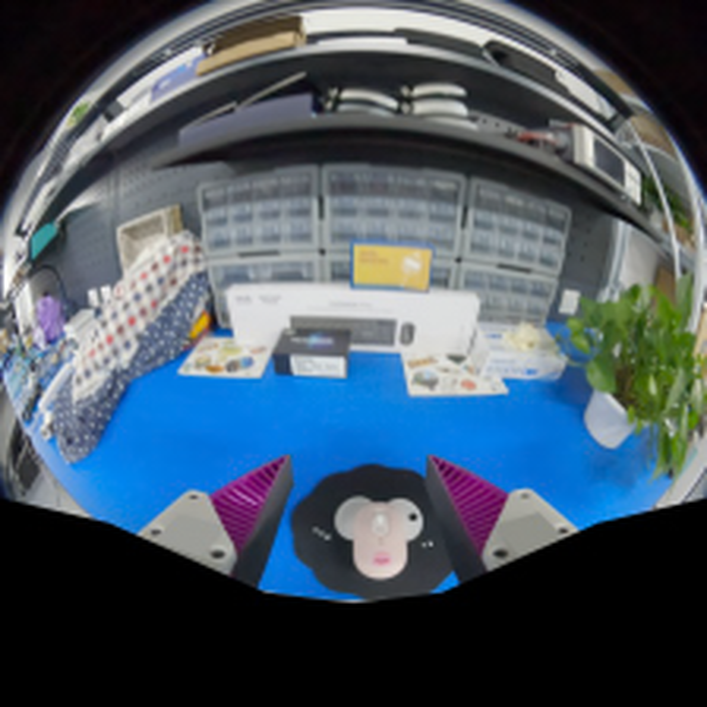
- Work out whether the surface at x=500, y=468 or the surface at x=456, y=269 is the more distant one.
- The surface at x=456, y=269, I'd say.
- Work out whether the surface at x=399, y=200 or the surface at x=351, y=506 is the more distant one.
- The surface at x=399, y=200, I'd say.
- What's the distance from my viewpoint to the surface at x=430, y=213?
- 0.491 m, roughly.
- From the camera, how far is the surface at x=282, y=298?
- Roughly 0.551 m from the viewpoint.
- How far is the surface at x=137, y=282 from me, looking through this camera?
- 0.482 m.
